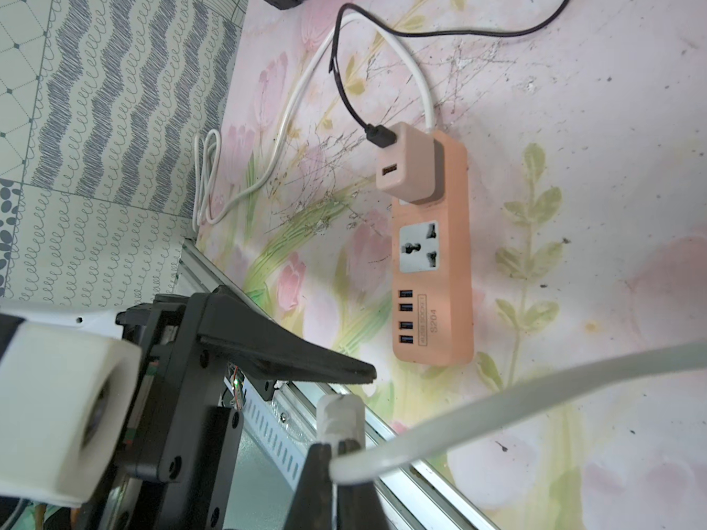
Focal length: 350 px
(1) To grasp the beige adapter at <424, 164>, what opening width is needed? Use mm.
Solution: Somewhere near 56 millimeters.
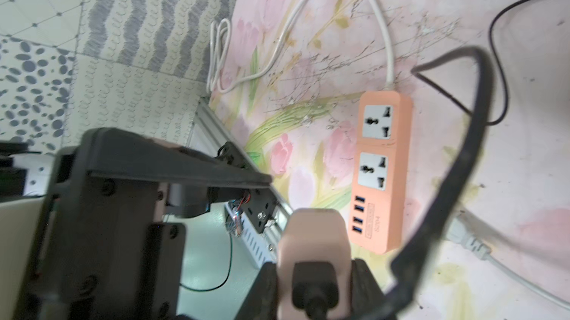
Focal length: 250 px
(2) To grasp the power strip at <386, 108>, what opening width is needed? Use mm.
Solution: Somewhere near 55 millimeters.
